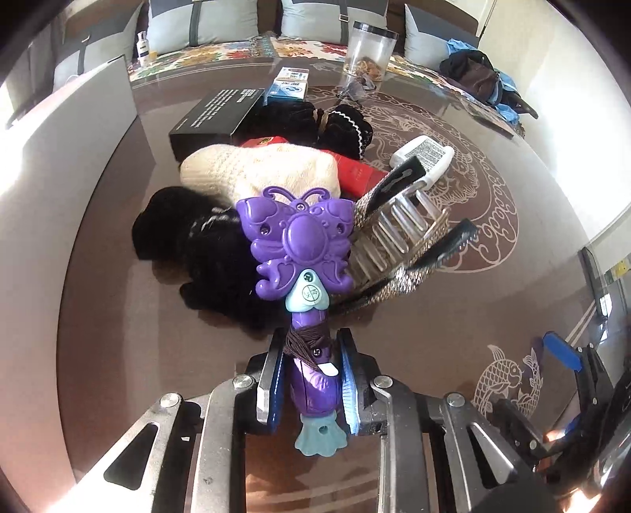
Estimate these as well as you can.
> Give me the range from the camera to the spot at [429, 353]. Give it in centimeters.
That's 13.8 centimeters.
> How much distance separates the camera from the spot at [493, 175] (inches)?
It's roughly 10.3 inches from the lens.
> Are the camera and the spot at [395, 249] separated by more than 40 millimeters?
yes
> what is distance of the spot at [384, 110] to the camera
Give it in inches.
The depth is 10.9 inches.
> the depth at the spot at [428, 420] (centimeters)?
It's about 6.4 centimeters away.
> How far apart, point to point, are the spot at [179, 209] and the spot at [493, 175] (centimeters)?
Roughly 38.9 centimeters in a straight line.
